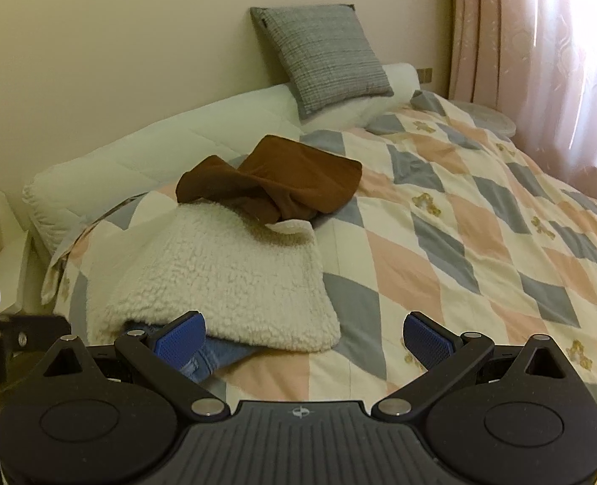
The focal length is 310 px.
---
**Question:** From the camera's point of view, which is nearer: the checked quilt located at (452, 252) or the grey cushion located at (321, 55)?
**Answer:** checked quilt

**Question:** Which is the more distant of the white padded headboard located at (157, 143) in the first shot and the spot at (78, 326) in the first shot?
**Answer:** white padded headboard located at (157, 143) in the first shot

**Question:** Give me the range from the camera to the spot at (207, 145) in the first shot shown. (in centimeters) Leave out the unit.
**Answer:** 76.1

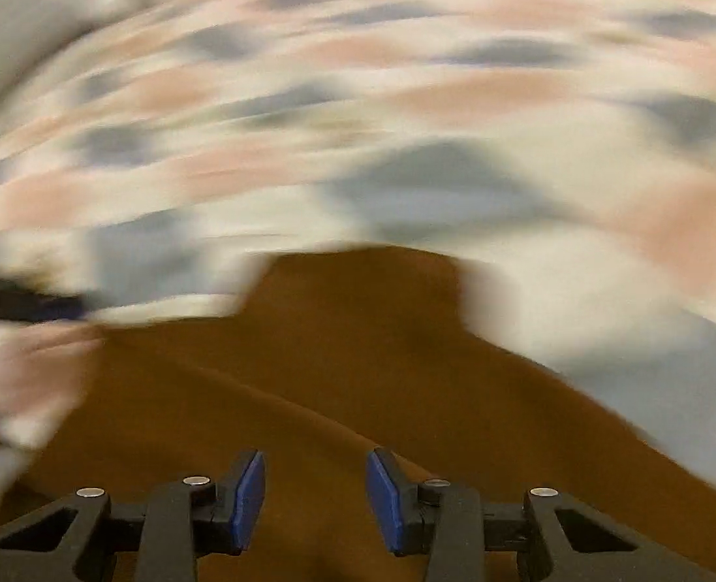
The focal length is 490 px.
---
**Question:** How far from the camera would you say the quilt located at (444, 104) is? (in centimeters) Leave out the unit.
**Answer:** 42.3

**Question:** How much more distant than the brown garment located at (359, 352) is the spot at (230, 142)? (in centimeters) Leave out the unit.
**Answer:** 25.2

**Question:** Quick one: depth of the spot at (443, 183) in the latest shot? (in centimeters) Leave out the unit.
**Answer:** 36.0

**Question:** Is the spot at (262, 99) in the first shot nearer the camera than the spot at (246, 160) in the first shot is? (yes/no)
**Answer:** No

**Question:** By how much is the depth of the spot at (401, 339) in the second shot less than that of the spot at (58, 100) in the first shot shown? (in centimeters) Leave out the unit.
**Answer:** 34.2

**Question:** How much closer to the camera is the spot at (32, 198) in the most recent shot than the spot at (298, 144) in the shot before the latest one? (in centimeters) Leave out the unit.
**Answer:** 18.9

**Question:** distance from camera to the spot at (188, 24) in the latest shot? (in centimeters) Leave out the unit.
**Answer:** 76.0

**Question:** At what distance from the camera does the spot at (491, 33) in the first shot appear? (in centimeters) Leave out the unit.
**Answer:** 110.6

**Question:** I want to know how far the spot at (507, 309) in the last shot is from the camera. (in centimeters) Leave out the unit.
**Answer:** 26.0

